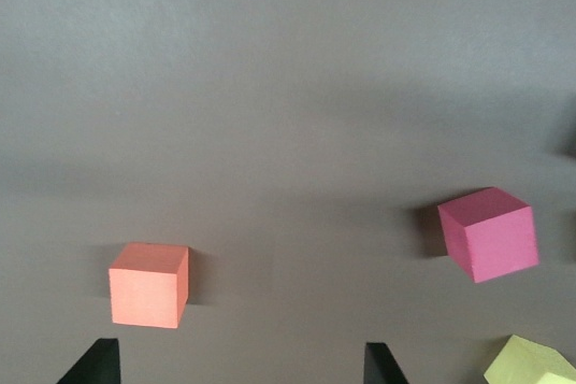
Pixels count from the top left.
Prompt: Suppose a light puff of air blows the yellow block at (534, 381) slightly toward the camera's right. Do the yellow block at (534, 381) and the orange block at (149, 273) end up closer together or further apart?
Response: further apart

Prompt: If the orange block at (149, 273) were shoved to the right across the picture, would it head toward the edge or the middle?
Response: the middle

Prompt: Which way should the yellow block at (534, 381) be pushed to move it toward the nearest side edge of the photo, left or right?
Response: right

